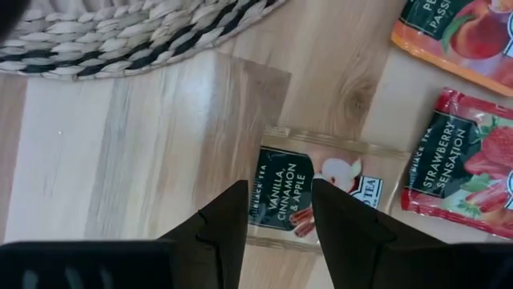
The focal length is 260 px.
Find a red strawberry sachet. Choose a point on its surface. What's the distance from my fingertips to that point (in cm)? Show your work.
Where the fingertips would meet: pixel (282, 192), depth ~ 11.0 cm
Red strawberry sachet: pixel (458, 189), depth ~ 13.7 cm
Forward = object depth - fingertip depth = 13.7 - 11.0 = 2.7 cm
Right of the fingertips ~ 9.7 cm
Down from the fingertips ~ 0.4 cm
Total distance = sqrt(forward**2 + right**2 + down**2) = sqrt(2.7**2 + 9.7**2 + 0.4**2) = 10.1 cm
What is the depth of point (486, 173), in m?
0.136
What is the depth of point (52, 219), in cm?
14.4
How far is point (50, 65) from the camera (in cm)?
12.8
